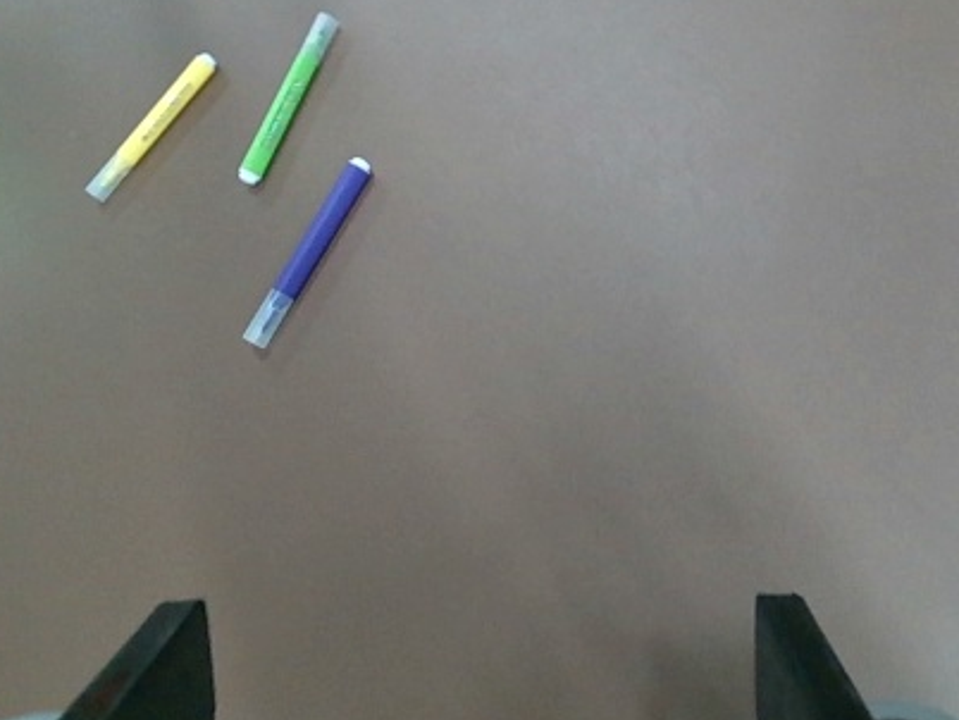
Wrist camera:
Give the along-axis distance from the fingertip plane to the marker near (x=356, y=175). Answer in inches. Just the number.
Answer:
16.7
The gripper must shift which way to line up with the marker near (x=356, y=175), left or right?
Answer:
left
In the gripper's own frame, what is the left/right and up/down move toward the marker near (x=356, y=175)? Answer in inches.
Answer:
left by 4.0, up by 2.9
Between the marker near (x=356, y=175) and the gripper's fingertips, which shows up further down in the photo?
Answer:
the gripper's fingertips
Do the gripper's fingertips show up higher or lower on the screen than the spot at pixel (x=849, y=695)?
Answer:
higher
